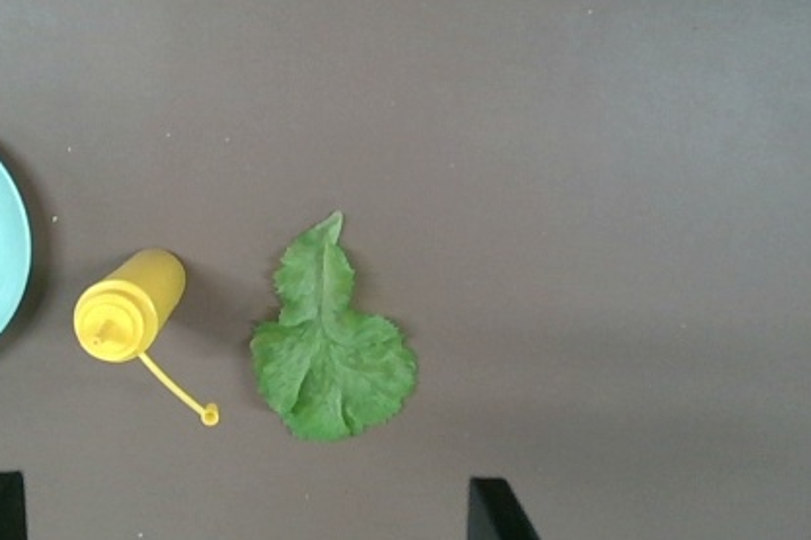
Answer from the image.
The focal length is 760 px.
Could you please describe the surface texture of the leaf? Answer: It is wrinkled, with visible veins running through it.
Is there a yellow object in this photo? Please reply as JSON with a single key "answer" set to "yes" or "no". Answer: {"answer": "yes"}
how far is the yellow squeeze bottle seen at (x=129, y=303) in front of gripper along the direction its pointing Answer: 25.6 centimeters
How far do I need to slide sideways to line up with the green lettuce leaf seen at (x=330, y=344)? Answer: Right: 3.4 centimeters
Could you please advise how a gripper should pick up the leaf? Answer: Grip it gently with light force so that it doesn't tear or crumple.
